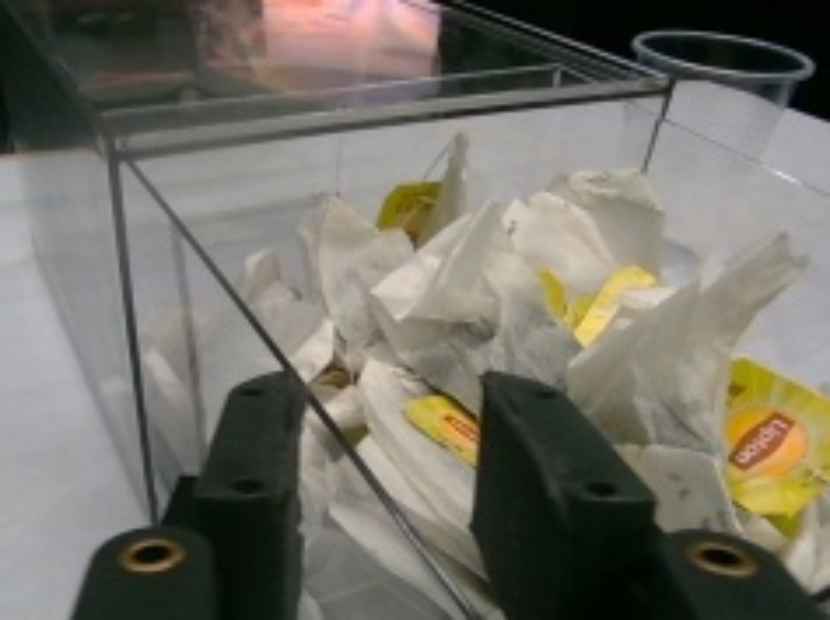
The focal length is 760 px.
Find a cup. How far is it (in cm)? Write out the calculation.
Position in the image: (754, 85)
Edges: (635, 36), (783, 109)
Apparent size = √((783 - 635)² + (109 - 36)²) = 165 px
True size ≈ 7.0 cm
Depth = focal length × true size / apparent size = 760 × 7.0 / 165 = 32.2 cm
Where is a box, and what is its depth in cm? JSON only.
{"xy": [225, 99], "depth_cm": 34.1}
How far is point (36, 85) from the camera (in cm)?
21.8
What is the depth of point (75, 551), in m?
0.213
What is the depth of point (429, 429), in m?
0.156
